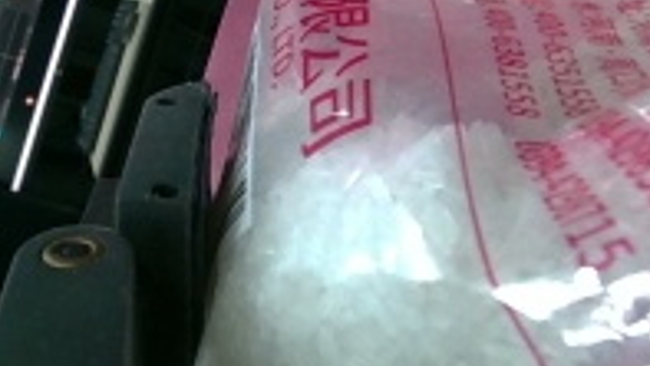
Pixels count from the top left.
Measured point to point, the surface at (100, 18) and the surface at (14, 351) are 1.64 m apart.
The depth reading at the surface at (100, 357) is 0.06 m.
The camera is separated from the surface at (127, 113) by 1.26 m.
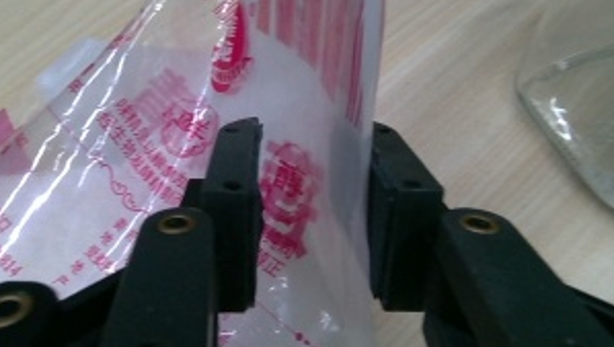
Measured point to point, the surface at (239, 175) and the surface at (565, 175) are 0.12 m apart.
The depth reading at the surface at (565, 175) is 0.15 m.
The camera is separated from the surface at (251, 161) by 0.09 m.
